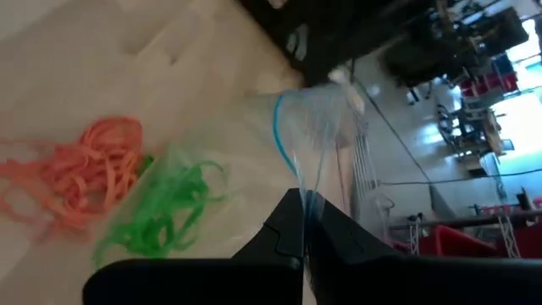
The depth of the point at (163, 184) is 32.2 centimeters.
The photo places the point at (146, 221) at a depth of 29.3 centimeters.
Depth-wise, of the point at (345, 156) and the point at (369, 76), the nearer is the point at (345, 156).
